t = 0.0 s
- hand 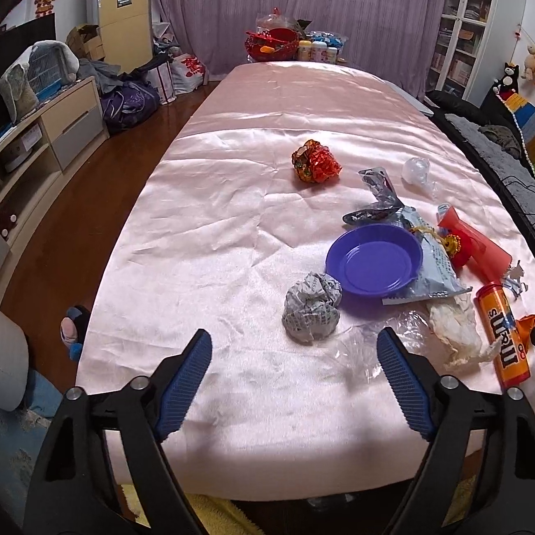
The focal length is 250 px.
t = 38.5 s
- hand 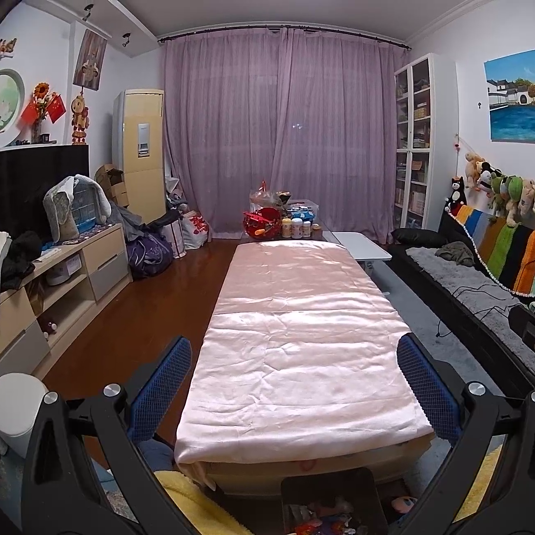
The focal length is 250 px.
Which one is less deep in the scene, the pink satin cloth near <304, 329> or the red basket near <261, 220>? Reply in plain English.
Pretty sure it's the pink satin cloth.
